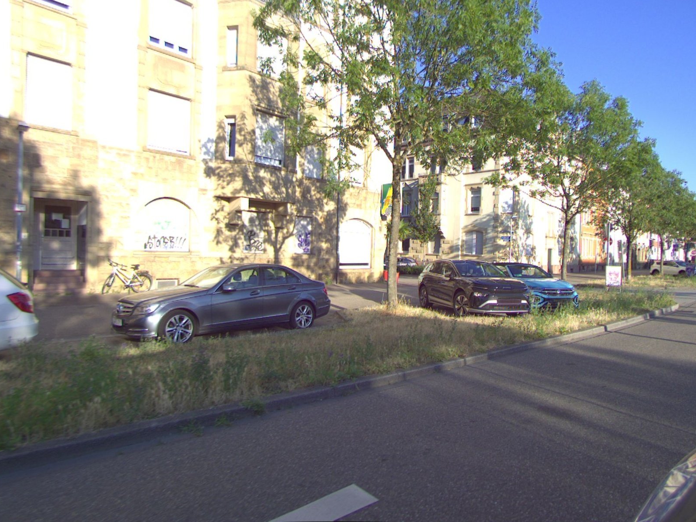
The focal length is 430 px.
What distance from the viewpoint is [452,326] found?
814cm

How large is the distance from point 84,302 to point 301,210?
33.3 feet

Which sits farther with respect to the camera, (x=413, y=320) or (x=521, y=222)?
(x=521, y=222)

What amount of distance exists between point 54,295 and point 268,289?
8.51m

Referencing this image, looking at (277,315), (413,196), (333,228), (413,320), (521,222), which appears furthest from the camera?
(413,196)

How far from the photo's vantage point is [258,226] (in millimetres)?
18640

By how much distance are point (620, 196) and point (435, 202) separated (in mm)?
14359

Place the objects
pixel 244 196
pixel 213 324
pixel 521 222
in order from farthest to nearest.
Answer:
1. pixel 521 222
2. pixel 244 196
3. pixel 213 324

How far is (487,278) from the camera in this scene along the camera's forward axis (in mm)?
11653

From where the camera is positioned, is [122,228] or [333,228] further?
[333,228]

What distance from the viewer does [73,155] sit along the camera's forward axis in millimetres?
13401

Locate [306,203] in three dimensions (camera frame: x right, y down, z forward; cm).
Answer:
(-196, -259, 2022)

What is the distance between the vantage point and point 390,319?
956 cm

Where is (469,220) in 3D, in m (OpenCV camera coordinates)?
(10.77, -3.44, 38.66)

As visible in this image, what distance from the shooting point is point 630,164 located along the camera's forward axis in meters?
16.6

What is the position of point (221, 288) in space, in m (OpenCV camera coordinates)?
(-2.37, 0.50, 8.01)

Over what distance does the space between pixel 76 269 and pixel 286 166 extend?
860 cm

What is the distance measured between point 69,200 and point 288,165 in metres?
8.13

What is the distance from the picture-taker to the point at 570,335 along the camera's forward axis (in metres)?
8.42

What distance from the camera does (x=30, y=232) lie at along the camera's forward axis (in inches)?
547

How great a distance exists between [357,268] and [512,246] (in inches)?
584

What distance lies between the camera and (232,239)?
17.5 m

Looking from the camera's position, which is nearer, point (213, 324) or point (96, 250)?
point (213, 324)
